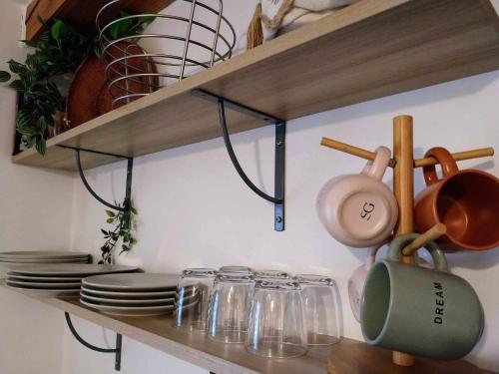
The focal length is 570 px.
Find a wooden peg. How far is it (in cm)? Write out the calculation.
Pixel: (403, 195)
Edges: (403, 116), (405, 365)
Span in pixels = sqrt((405 - 403)**2 + (365 - 116)**2) = 249 px
Physical span ~ 27.7 cm
Distance = focal length * physical span / span in pixels = 570 * 27.7 / 249 = 63.4 cm
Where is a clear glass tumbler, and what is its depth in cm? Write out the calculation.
Pixel: (276, 320)
Edges: (276, 280), (276, 357)
Span in pixels = 357 - 280 = 77 px
Physical span ~ 9.8 cm
Distance = focal length * physical span / span in pixels = 570 * 9.8 / 77 = 72.5 cm
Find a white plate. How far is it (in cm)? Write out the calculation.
Pixel: (70, 269)
Edges: (11, 270), (138, 268)
Span in pixels = sqrt((138 - 11)**2 + (270 - 268)**2) = 127 px
Physical span ~ 23.9 cm
Distance = focal length * physical span / span in pixels = 570 * 23.9 / 127 = 107.3 cm
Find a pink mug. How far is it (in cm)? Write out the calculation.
Pixel: (359, 204)
Edges: (342, 242), (385, 147)
Span in pixels = sqrt((385 - 342)**2 + (242 - 147)**2) = 104 px
Physical span ~ 11.5 cm
Distance = focal length * physical span / span in pixels = 570 * 11.5 / 104 = 63.0 cm
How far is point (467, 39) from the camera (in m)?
0.616
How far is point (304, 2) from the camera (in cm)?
68.0
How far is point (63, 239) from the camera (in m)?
1.499
